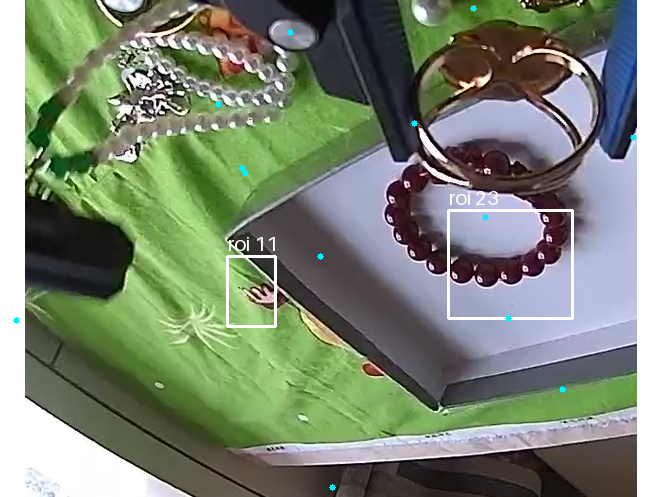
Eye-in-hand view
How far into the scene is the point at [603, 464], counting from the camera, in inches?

Approx. 29.3in

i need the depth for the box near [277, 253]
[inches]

Approx. 11.3in

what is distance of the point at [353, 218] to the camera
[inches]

Approx. 11.0in

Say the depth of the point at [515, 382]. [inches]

Approx. 12.2in

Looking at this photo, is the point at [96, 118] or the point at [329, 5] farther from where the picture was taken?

The point at [96, 118]

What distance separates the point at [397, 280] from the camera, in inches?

Approx. 12.0in

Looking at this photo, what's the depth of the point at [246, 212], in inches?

Approx. 10.5in

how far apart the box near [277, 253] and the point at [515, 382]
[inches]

Approx. 5.9in

